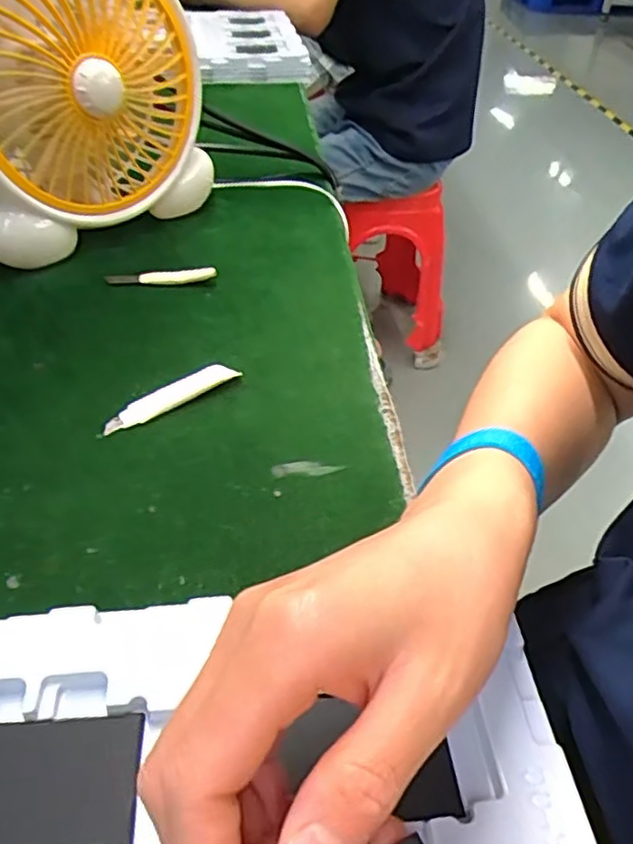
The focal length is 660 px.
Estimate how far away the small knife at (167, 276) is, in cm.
52.3
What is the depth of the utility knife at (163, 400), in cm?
41.8
